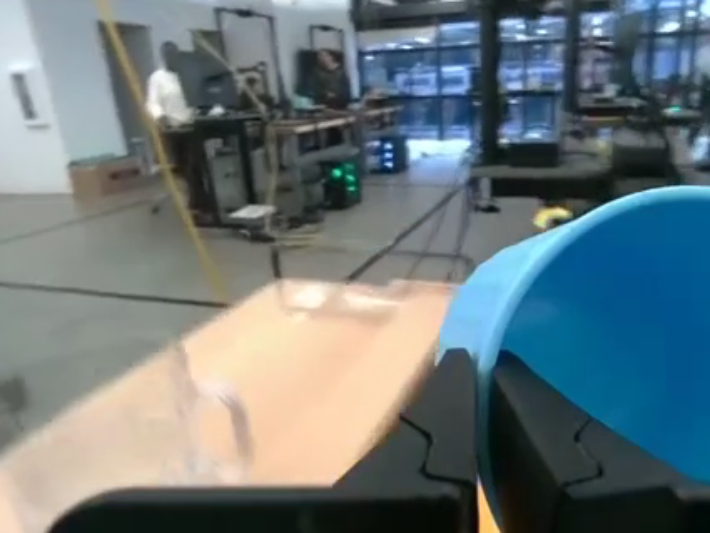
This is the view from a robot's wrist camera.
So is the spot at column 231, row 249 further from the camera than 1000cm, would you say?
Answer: No
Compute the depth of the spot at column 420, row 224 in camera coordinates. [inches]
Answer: 169.8
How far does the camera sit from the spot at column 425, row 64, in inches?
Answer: 218.5
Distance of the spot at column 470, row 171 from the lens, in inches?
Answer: 49.7
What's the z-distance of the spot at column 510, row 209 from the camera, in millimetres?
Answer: 1229
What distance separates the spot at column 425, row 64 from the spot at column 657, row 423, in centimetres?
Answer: 584.5
